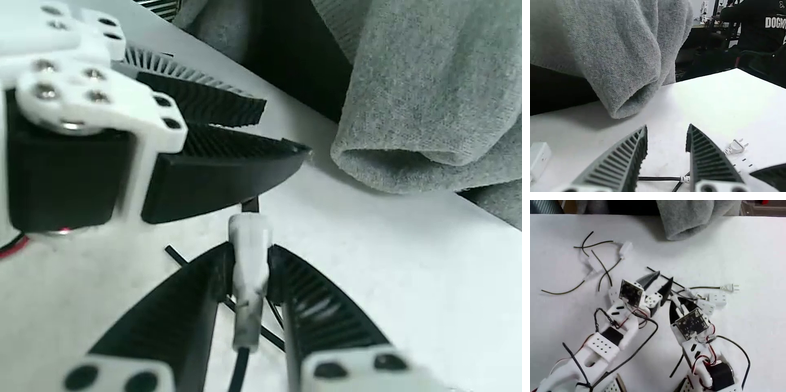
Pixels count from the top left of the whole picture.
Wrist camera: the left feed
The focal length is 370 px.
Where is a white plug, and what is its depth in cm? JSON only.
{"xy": [248, 259], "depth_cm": 12.1}
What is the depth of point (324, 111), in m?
0.50
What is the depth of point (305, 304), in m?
0.10
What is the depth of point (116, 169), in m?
0.09
